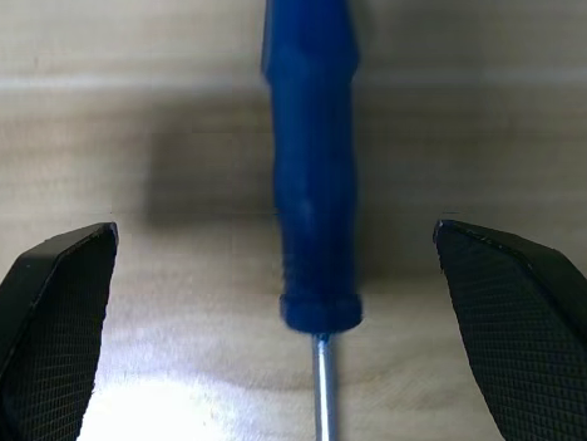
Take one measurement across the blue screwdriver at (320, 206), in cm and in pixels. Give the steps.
Actual size ~ 1.8 cm
Edge pixels: (276, 207), (355, 206)
Size in the image = sqrt((355 - 276)**2 + (207 - 206)**2) = 79 px
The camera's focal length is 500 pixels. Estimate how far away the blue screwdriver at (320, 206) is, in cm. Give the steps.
Depth = focal length * actual size / size in the image = 500 * 1.8 / 79 = 11.4 cm
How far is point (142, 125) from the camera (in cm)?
12.6
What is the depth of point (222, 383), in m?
0.123
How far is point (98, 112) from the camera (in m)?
0.126
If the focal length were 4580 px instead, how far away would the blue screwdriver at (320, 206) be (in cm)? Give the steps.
Depth = focal length * actual size / size in the image = 4580 * 1.8 / 79 = 104.4 cm
